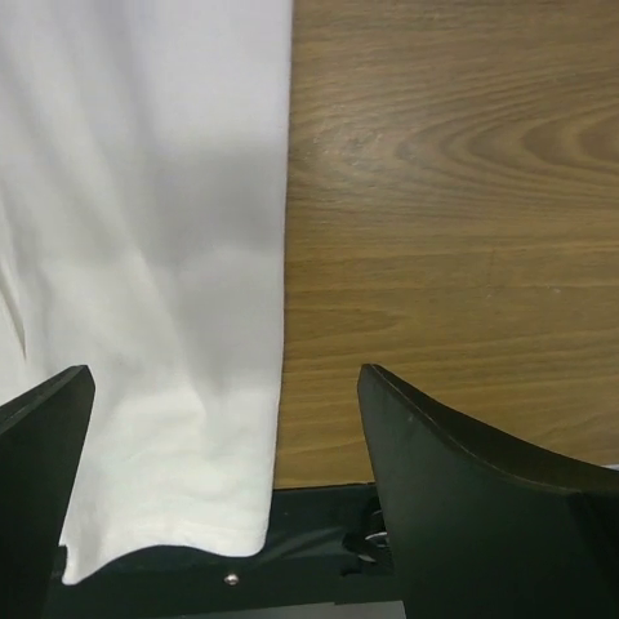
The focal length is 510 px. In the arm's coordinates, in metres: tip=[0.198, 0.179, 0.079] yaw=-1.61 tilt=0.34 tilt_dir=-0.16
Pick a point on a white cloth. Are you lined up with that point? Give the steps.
White cloth: at (132, 116)
Where the gripper would land: (220, 277)
Error right in the image: about -0.027 m
Error up in the image: about 0.063 m
Image right, in the arm's axes = (cos(yaw), sin(yaw)) = (cos(-1.61), sin(-1.61)) = (-0.039, -0.999)
Image up, in the arm's axes = (-sin(yaw), cos(yaw)) = (0.999, -0.039)
Move = error right * image right + error up * image up = -0.027 * (-0.039, -0.999) + 0.063 * (0.999, -0.039) = (0.064, 0.025) m
Target = tip + move = (0.198, 0.179) + (0.064, 0.025) = (0.262, 0.204) m
Distance to move = sqrt(0.064^2 + 0.025^2) = 0.069 m
Lined up (within 0.02 m)? 0.069 >= 0.02, so no
